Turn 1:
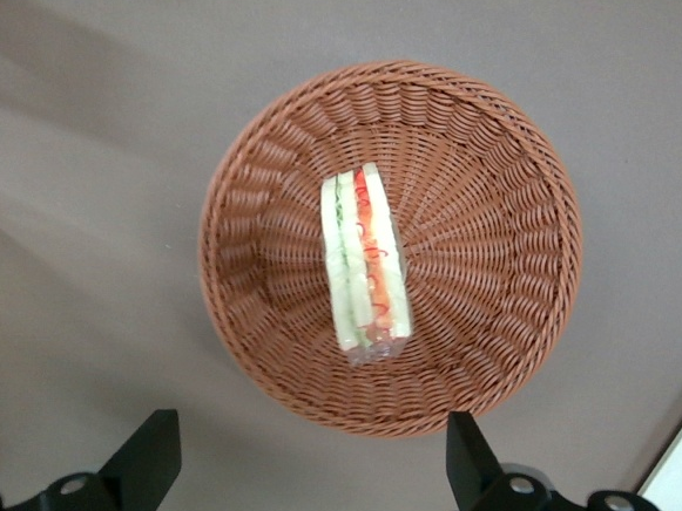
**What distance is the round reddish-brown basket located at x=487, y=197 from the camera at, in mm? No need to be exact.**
374 millimeters

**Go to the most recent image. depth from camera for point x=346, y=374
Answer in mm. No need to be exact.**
402 millimeters

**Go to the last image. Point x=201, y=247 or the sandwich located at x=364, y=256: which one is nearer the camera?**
The sandwich located at x=364, y=256

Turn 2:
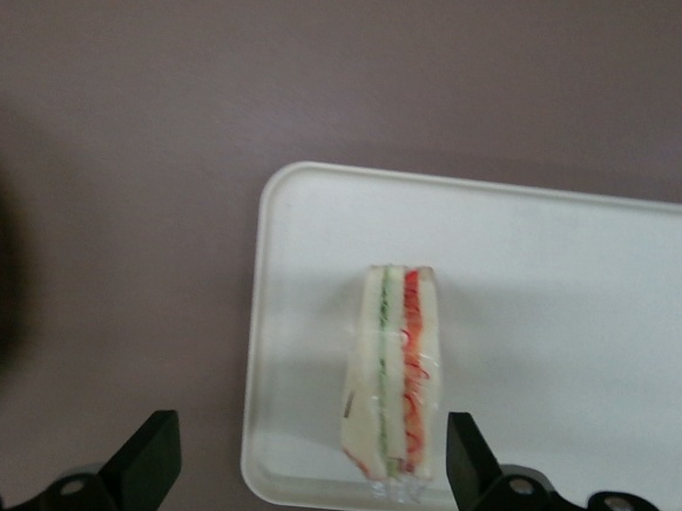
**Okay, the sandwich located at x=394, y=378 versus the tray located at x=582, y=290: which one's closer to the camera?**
The sandwich

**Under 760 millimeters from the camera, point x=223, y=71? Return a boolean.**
True

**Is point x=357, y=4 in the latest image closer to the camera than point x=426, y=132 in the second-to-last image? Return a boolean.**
True

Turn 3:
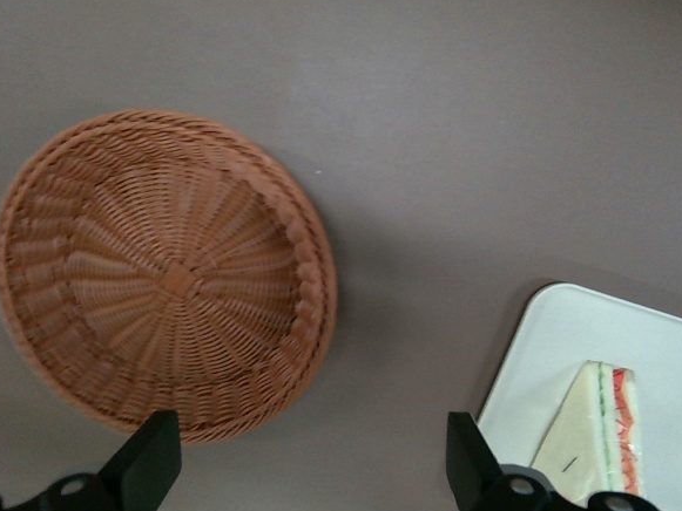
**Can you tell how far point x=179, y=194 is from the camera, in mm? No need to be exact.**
408 millimeters

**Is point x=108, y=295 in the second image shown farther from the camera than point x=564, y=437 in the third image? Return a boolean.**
False

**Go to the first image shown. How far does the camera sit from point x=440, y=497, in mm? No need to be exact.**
435 millimeters

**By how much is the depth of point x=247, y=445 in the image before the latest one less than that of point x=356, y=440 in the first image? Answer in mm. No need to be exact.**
79 millimeters

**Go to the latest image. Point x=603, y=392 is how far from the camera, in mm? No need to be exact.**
419 millimeters

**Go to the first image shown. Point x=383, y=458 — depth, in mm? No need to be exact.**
433 millimeters

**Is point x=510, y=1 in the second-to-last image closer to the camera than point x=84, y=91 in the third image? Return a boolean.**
True

